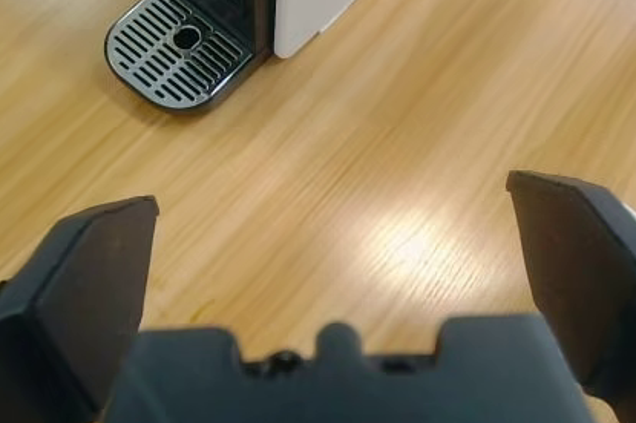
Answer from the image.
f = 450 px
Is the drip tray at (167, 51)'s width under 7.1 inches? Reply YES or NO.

YES

